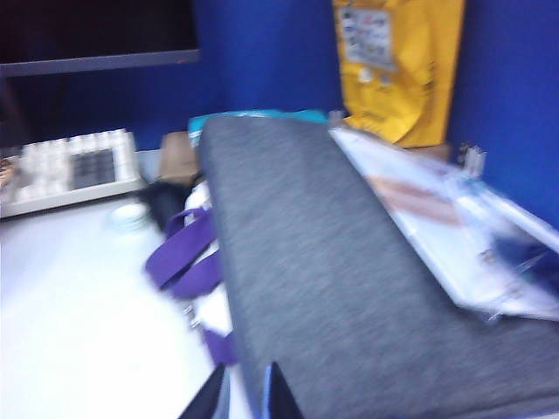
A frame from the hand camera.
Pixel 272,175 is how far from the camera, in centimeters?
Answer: 41.1 cm, roughly.
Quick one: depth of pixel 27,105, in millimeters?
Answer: Pixel 27,105 sits about 602 mm away.
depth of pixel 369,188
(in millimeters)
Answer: Looks like 396 mm.
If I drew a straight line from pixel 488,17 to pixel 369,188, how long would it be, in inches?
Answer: That's roughly 10.2 in.
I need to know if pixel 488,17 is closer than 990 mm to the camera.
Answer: yes
